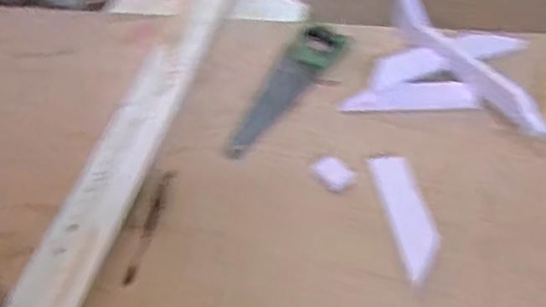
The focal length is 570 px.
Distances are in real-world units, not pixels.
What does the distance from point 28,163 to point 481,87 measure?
0.977m

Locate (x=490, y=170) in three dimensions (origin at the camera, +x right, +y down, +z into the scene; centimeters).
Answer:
(36.8, 2.9, 97.1)

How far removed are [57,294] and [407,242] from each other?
0.522m

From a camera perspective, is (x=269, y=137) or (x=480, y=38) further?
(x=480, y=38)

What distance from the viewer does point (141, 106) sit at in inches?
44.79

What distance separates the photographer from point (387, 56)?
4.059ft

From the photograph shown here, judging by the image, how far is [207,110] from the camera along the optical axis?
1135mm

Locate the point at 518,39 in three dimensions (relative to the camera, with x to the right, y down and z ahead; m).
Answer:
(0.534, -0.248, 1.247)

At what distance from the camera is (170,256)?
2.932 feet

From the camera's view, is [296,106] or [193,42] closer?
[296,106]

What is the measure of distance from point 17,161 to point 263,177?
61.0 centimetres

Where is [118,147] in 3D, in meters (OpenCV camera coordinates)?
(-0.281, -0.011, 1.045)

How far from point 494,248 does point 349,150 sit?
30.1 centimetres

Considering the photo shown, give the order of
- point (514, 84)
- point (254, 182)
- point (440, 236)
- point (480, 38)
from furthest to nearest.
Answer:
point (480, 38) > point (514, 84) > point (254, 182) > point (440, 236)

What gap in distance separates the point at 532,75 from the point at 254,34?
596mm

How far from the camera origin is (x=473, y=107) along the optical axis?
108.6 cm

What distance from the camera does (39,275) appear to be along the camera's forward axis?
85.2 centimetres

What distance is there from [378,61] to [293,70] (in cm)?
18.2

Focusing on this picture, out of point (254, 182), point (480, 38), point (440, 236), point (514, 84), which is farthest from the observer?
point (480, 38)

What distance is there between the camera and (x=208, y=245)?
91.2 centimetres

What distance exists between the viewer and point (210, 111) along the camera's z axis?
44.51 inches

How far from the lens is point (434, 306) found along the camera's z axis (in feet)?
2.619

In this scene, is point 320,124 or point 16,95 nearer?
point 320,124
